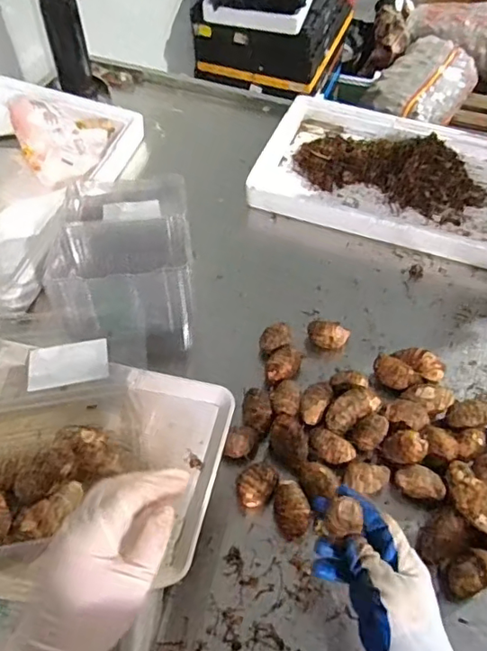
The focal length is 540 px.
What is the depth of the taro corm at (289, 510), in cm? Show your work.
Endpoints: (289, 479), (294, 540)
Actual span ≈ 6.7 cm
Span in pixels = √((294 - 289)² + (540 - 479)²) = 61 px
Distance = focal length · actual span / span in pixels = 540 · 6.7 / 61 = 59.3 cm
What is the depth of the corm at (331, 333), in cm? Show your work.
Endpoints: (307, 334), (350, 334)
Actual span ≈ 6.0 cm
Span in pixels = 350 - 307 = 43 px
Distance = focal length · actual span / span in pixels = 540 · 6.0 / 43 = 75.3 cm
